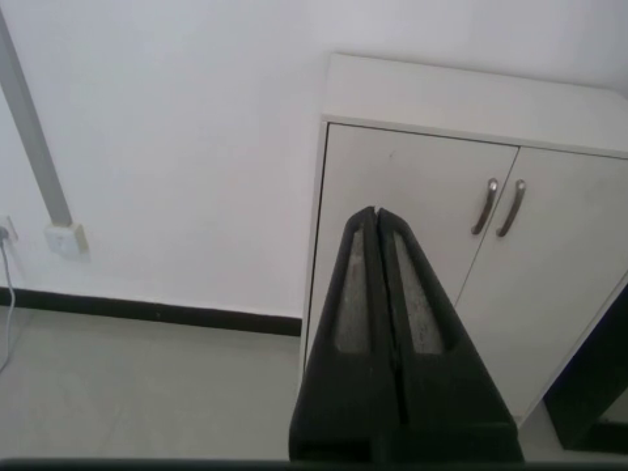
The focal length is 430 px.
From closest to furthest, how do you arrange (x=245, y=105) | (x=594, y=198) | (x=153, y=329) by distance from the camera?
(x=594, y=198) < (x=245, y=105) < (x=153, y=329)

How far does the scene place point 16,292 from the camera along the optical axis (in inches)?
45.93

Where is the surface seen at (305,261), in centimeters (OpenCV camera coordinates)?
(-1.9, 6.0, 102.0)

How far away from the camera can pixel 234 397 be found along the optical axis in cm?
104.3

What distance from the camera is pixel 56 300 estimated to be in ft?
3.825

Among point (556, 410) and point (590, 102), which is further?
point (556, 410)

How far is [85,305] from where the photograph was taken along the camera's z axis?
1.168 metres

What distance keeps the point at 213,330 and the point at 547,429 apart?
2.904ft

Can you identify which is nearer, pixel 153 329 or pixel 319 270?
pixel 319 270

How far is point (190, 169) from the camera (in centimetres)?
89.8

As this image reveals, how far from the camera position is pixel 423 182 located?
1.821 feet

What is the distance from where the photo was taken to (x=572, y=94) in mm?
676

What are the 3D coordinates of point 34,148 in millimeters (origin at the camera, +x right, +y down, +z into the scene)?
(-555, -173, 887)

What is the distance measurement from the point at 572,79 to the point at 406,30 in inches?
12.16

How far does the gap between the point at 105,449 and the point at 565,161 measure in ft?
3.317

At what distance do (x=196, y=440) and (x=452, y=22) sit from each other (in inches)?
38.54

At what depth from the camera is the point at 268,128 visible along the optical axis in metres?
0.831

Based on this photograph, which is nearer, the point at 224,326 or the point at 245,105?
the point at 245,105

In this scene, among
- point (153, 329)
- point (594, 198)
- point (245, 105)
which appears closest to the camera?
point (594, 198)

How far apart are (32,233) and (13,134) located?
0.854 ft

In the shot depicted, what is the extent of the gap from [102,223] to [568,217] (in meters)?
0.939

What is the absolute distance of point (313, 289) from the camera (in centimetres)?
68.8

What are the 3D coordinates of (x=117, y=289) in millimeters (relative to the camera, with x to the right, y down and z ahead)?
(-505, 140, 1131)
